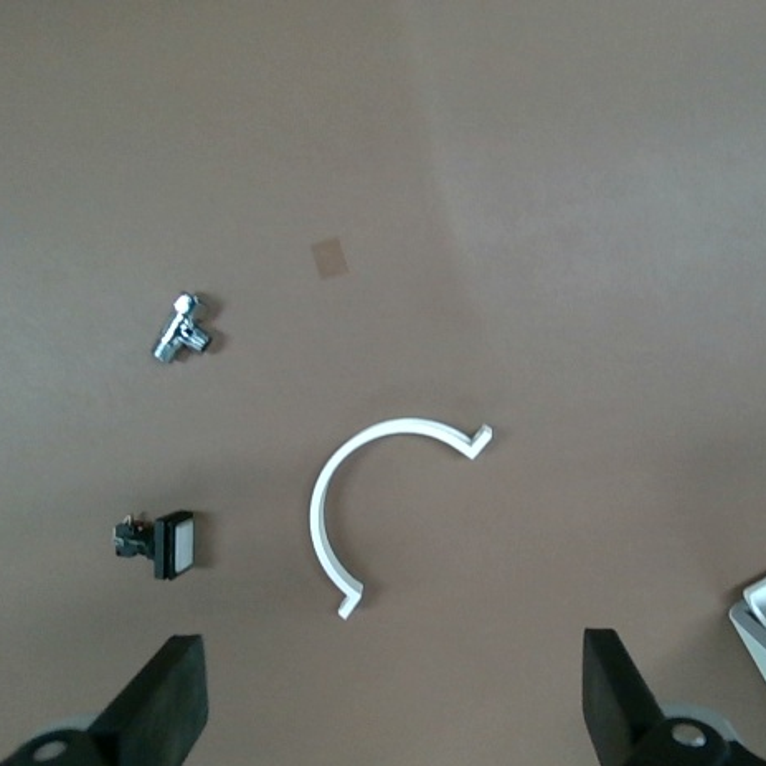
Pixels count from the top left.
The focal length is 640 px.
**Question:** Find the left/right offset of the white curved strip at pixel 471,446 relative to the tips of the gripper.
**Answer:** Maybe 0.037m right.

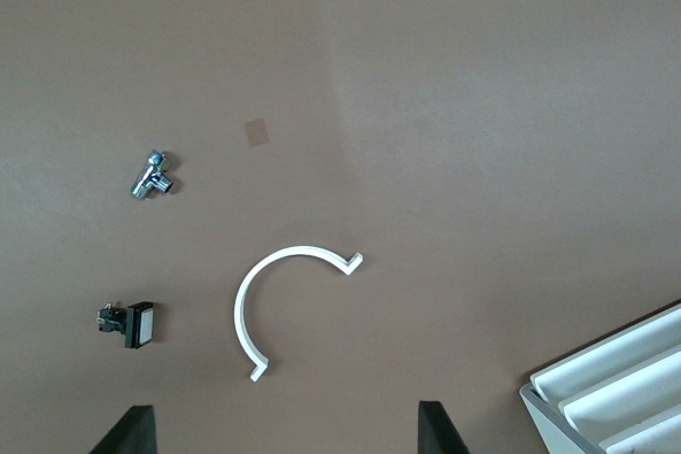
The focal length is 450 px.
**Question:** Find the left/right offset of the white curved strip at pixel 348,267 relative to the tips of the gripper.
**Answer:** Maybe 0.046m right.

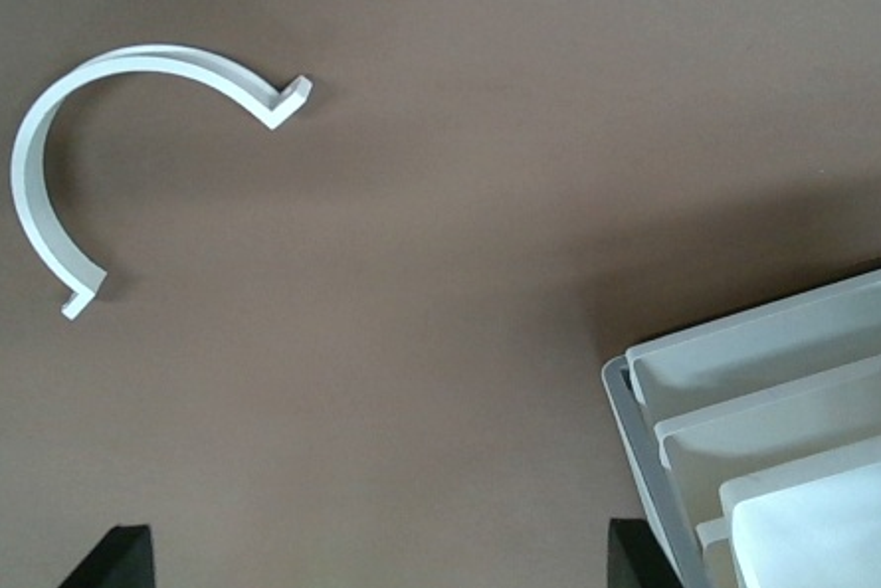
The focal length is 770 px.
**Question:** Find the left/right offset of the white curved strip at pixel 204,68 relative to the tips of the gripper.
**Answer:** Maybe 0.104m left.

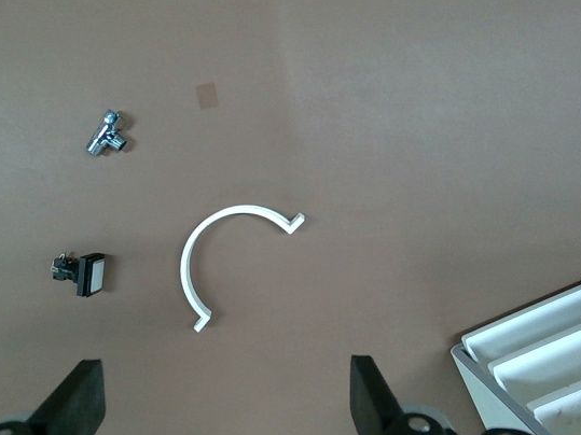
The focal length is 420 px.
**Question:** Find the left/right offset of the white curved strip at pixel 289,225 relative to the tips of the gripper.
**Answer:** Maybe 0.051m right.

